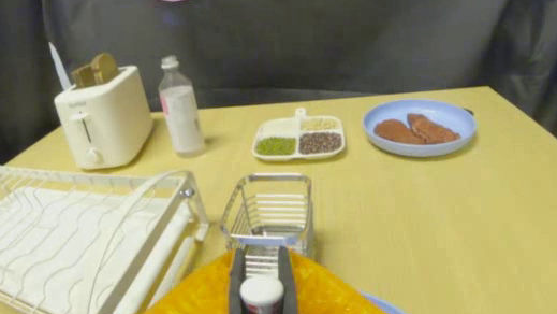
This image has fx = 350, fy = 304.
(1) Figure out whether the spot at (338, 312) or the spot at (257, 169) is nearer the camera.
Solution: the spot at (338, 312)
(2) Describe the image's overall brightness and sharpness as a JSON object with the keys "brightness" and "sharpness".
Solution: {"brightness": "bright", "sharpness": "slightly soft"}
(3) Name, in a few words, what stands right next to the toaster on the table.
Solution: A clear bottle with a whitish lower part
(4) What's the distance between the spot at (338, 312) and the spot at (206, 244)?
Solution: about 327 millimetres
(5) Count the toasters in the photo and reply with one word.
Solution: One
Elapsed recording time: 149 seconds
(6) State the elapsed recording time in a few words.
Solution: 149 seconds
(7) Which is closer to where the photo was taken from, the spot at (4, 272) or the spot at (294, 127)?
Solution: the spot at (4, 272)
